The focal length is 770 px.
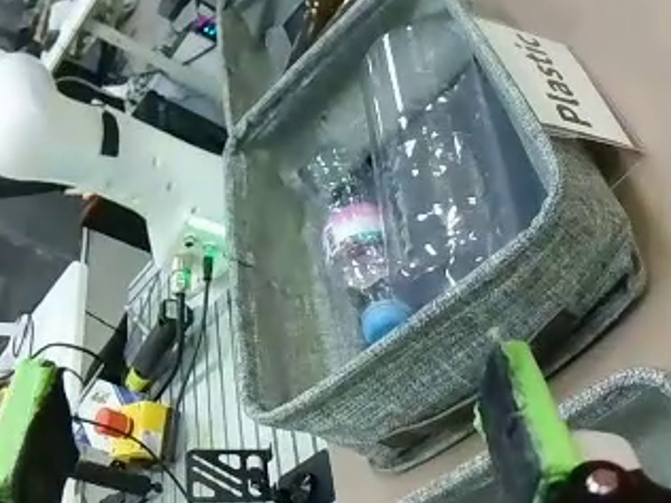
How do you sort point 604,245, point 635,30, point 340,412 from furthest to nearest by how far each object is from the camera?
point 635,30 > point 340,412 > point 604,245

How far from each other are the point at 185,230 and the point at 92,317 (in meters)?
0.36

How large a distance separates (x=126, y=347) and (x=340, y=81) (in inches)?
28.38

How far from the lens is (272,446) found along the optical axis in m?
0.82

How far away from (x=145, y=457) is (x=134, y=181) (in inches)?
14.33

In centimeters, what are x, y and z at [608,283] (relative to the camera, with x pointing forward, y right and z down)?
(37.3, 13.7, 1.8)

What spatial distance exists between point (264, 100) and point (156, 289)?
0.64 meters

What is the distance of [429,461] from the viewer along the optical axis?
0.47 m

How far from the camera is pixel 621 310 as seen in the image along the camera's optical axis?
1.248 feet

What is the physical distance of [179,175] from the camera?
95.5 cm

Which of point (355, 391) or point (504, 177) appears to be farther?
point (504, 177)

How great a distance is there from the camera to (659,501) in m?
0.10

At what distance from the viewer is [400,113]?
23.00 inches

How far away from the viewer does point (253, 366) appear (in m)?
0.45

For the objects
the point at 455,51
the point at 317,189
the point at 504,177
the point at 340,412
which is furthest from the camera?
the point at 317,189

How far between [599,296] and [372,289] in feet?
0.59

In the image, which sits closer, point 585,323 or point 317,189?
point 585,323

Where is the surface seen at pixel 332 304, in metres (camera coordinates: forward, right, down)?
(0.545, -0.002, 0.038)

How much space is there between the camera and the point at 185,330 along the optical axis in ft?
3.35

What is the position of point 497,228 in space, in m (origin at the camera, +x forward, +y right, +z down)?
(0.473, 0.101, -0.013)

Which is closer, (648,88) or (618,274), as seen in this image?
(618,274)

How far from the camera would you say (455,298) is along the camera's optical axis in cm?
34.9

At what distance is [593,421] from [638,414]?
23mm
